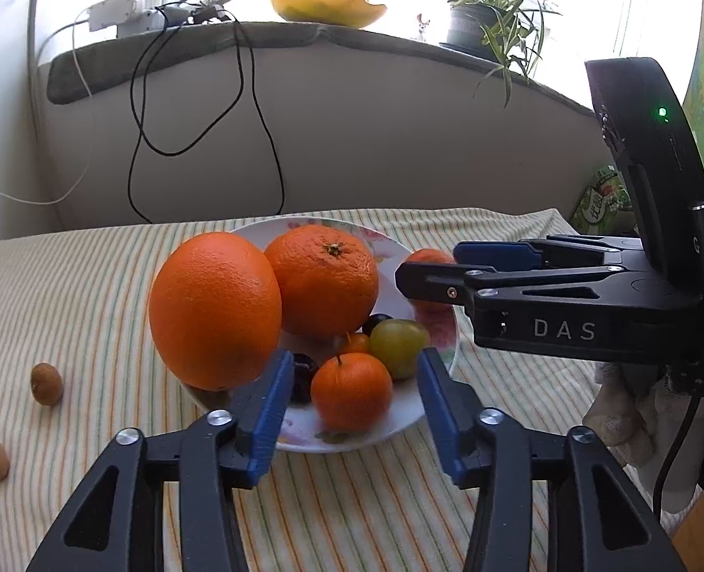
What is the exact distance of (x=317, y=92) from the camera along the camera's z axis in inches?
15.59

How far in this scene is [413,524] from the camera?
127mm

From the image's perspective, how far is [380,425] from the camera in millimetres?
142

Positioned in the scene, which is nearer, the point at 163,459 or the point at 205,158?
the point at 163,459

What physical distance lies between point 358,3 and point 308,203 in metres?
0.34

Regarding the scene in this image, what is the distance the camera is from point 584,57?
1.07 meters

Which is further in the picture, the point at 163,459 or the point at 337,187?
the point at 337,187

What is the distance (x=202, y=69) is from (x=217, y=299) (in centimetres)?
38.4

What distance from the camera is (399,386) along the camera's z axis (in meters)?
0.17

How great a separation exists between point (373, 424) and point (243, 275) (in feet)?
0.29

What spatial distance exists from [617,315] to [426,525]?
0.430 feet

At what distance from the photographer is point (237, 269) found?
129 millimetres

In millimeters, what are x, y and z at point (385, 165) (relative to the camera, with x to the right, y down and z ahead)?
(56, -201, 511)

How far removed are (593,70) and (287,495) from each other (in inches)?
8.76

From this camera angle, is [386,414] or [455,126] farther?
[455,126]

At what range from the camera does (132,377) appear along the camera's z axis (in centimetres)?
16.2

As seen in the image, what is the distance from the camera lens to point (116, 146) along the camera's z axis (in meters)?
0.35

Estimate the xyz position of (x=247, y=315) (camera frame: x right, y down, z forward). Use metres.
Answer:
(-0.042, 0.012, 0.125)

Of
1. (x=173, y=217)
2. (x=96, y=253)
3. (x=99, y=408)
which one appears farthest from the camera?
(x=173, y=217)

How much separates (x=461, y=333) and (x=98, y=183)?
0.54 metres

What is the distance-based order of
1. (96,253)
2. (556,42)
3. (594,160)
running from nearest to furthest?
(96,253), (594,160), (556,42)

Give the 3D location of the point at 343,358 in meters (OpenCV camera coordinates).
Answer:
(-0.004, 0.032, 0.142)

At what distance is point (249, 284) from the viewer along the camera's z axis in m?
0.13
